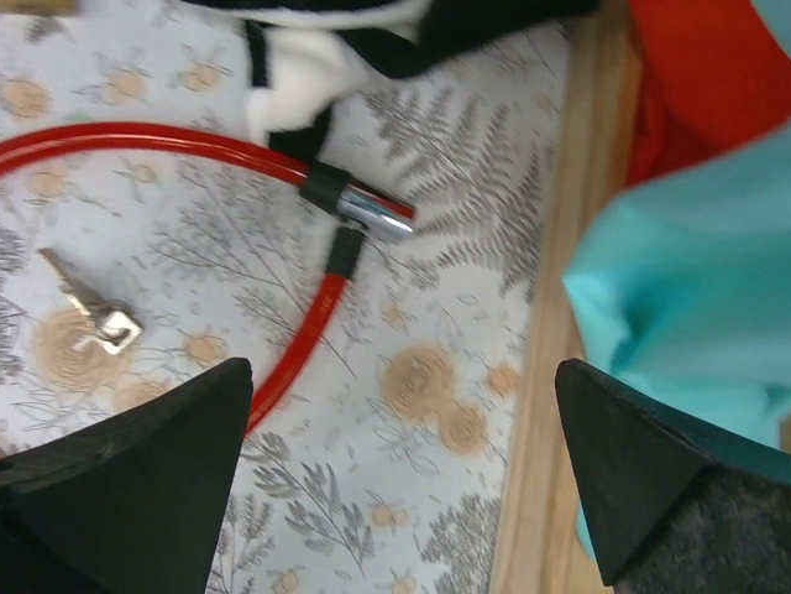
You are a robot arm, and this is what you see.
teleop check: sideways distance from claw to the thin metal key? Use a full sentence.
Compared with the fingertips, the thin metal key sits off to the side by 13.7 cm left.
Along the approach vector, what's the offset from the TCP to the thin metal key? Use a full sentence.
The approach depth from the fingertips to the thin metal key is about 7.1 cm.
